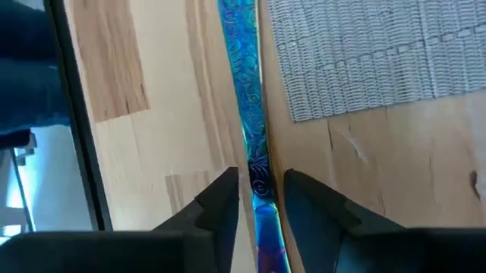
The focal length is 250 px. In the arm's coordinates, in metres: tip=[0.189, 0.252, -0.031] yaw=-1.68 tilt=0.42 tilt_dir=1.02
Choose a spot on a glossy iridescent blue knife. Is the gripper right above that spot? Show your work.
Glossy iridescent blue knife: pixel (274, 246)
Where the gripper would land: (266, 179)
Offset right in the picture ≈ 0.006 m
Offset up in the picture ≈ -0.029 m
Picture right, in the arm's axes = (cos(yaw), sin(yaw)) = (cos(-1.68), sin(-1.68)) = (-0.109, -0.994)
Picture up, in the arm's axes = (-sin(yaw), cos(yaw)) = (0.994, -0.109)
Move = offset right × picture right + offset up × picture up = 0.006 × (-0.109, -0.994) + (-0.029) × (0.994, -0.109) = (-0.029, -0.003) m
New position = tip + move = (0.189, 0.252) + (-0.029, -0.003) = (0.160, 0.249) m
Length of the move = √((-0.029)² + (-0.003)²) = 0.029 m
Lined up (within 0.02 m)? 0.029 ≥ 0.02, so no
